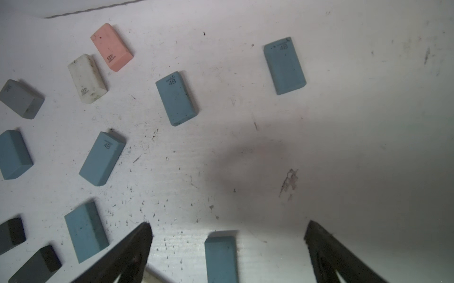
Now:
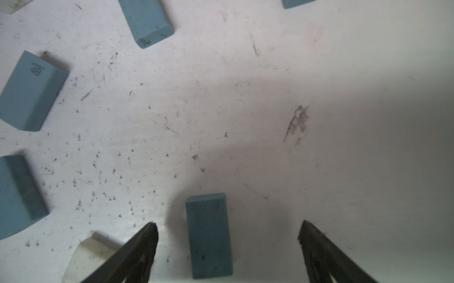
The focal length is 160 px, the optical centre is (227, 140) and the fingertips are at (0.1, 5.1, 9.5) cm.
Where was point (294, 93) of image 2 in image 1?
[286, 159]
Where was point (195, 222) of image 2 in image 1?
[211, 258]
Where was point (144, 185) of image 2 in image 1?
[175, 227]
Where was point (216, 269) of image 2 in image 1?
out of view
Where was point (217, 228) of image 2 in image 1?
[228, 265]
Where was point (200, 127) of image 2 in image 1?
[215, 184]
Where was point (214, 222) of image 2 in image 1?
[225, 260]
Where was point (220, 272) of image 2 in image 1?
out of view
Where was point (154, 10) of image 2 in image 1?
[184, 103]
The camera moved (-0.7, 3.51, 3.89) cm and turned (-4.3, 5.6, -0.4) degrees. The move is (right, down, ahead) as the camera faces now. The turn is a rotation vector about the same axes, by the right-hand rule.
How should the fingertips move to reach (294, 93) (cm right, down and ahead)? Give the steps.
In image 1: (286, 159)
Lens distortion: small, but non-square pixels can throw off triangulation
Depth ≈ 10.8 cm
Right of the camera ≈ 4.5 cm
Down from the camera ≈ -2.9 cm
Offset = (right, down, depth) - fingertips = (4.5, -2.9, 10.8) - (0.1, 5.1, 9.5) = (4.4, -8.0, 1.3) cm
If I closed now, would that point be between the fingertips? no
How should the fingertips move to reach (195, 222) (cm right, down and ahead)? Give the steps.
In image 1: (211, 258)
Lens distortion: small, but non-square pixels can throw off triangulation
Depth ≈ 9.6 cm
Right of the camera ≈ -2.0 cm
Down from the camera ≈ 4.6 cm
Offset = (right, down, depth) - fingertips = (-2.0, 4.6, 9.6) - (0.1, 5.1, 9.5) = (-2.1, -0.5, 0.1) cm
If I closed now, would that point be between the fingertips? maybe
